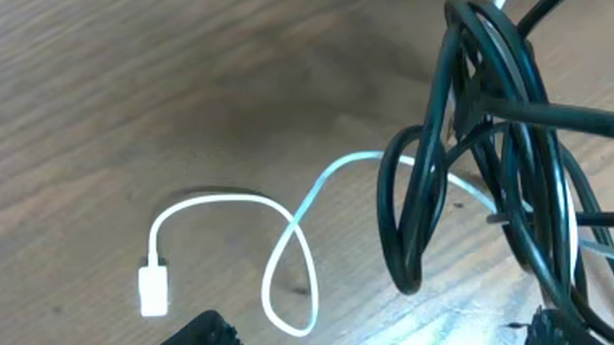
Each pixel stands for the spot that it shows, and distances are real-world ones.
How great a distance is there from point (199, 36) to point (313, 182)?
0.381 ft

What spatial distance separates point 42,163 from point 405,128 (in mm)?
215

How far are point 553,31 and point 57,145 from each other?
0.31 meters

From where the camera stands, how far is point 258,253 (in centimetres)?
30.9

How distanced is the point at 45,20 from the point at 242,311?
0.22 m

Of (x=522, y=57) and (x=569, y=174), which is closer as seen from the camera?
(x=522, y=57)

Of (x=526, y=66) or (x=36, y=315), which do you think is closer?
(x=526, y=66)

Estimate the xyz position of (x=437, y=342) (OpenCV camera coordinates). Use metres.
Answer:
(0.074, 0.096, 0.291)

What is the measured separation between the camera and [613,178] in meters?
0.29

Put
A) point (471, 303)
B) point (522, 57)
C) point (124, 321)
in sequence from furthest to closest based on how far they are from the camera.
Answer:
point (124, 321) > point (471, 303) > point (522, 57)

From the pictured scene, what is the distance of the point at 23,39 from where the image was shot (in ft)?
1.13

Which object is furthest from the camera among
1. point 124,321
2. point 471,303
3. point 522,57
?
point 124,321

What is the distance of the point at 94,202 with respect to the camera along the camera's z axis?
1.065ft

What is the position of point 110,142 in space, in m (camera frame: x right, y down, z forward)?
(-0.115, -0.018, 0.329)

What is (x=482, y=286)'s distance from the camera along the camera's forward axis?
292 millimetres

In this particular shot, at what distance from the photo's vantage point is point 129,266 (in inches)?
12.47

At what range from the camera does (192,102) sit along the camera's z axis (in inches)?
12.85

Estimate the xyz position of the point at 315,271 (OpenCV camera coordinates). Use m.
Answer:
(0.006, 0.057, 0.304)

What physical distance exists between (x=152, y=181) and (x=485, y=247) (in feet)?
0.65

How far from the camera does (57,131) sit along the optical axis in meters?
0.33

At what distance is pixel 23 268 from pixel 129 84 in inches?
4.76

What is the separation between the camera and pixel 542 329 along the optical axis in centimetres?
8.4
